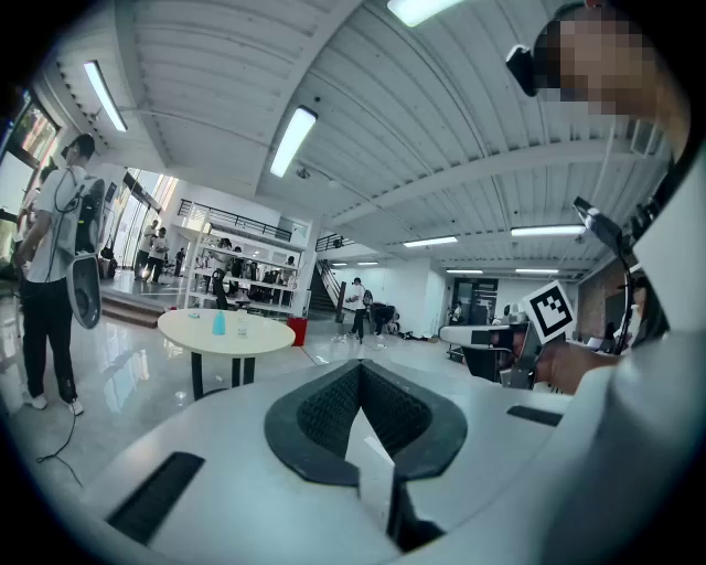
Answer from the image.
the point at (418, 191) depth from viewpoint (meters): 2.17
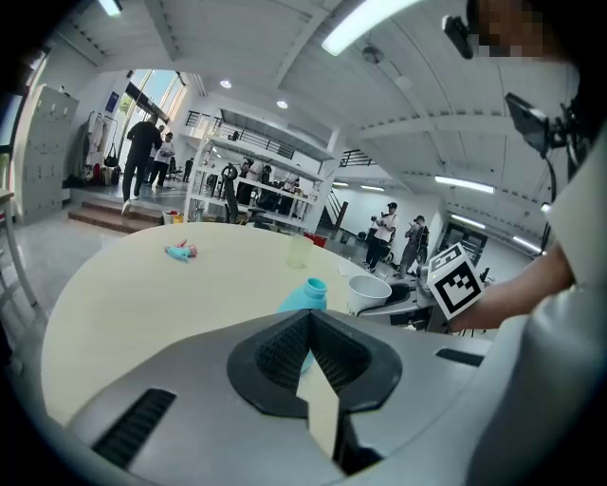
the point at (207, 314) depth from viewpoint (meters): 0.20
